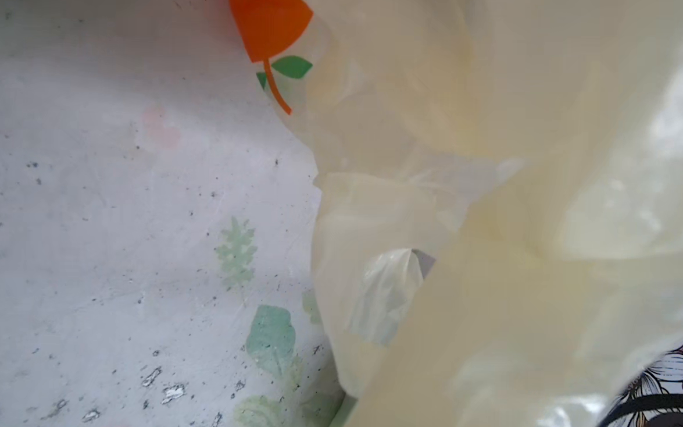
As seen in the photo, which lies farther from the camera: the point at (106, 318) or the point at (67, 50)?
point at (106, 318)
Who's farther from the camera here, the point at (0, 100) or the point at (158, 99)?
point at (158, 99)
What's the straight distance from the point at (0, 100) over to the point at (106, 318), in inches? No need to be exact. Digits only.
3
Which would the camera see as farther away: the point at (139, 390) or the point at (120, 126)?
point at (139, 390)
